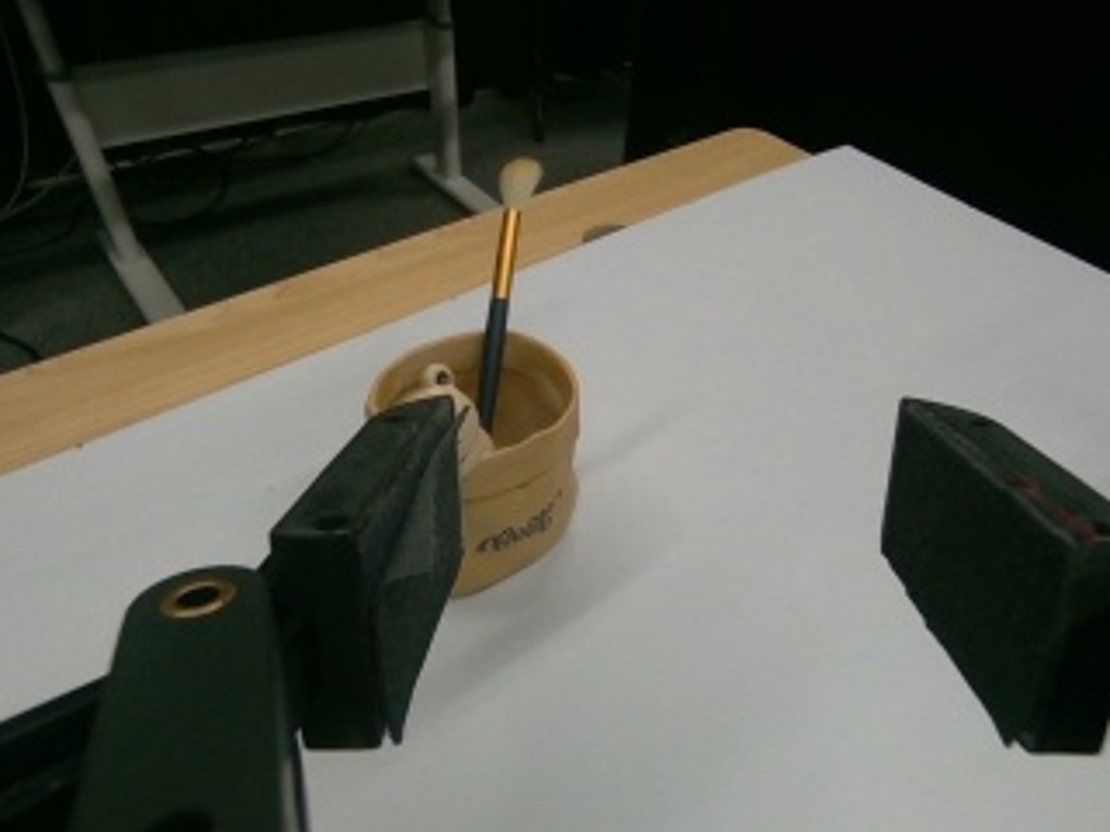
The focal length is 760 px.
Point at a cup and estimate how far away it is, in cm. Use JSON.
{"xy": [508, 473], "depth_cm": 26.5}
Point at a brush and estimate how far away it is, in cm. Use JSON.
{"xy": [497, 292], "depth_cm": 28.8}
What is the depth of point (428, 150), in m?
2.011
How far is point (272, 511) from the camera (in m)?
0.326
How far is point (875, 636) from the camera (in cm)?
30.8
